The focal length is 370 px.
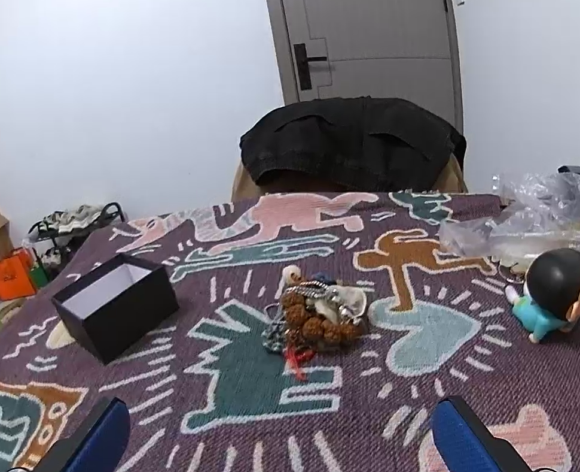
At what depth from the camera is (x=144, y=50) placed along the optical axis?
164.3cm

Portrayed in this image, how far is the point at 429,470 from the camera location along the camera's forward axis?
0.193 m

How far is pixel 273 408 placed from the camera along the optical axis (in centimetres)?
26.6

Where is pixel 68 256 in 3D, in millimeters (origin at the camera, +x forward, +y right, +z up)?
(1915, -1315, -79)

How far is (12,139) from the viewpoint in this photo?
182.8 centimetres

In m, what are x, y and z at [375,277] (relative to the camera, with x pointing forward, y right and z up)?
(0.419, 0.099, -0.047)

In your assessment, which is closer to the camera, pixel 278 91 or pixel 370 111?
pixel 370 111

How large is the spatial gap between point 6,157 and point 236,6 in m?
1.724

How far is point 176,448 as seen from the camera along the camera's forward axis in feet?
0.772

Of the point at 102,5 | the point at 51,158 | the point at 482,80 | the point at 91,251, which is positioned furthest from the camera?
the point at 51,158

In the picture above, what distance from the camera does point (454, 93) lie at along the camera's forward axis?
1656mm

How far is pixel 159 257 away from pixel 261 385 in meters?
0.344

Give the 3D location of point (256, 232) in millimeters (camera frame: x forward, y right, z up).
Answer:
(588, -53, 6)

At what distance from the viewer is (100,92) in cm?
173.4

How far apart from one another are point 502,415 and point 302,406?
157 millimetres

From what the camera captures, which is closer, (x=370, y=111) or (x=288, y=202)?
(x=288, y=202)

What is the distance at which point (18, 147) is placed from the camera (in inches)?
72.98

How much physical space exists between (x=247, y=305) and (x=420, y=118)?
1.974ft

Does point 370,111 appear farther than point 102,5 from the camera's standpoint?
No

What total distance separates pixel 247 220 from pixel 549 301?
479mm

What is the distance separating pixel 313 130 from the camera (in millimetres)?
801

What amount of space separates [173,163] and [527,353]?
75.19 inches

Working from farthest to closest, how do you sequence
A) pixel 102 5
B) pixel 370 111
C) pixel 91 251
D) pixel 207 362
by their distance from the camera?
pixel 102 5, pixel 370 111, pixel 91 251, pixel 207 362
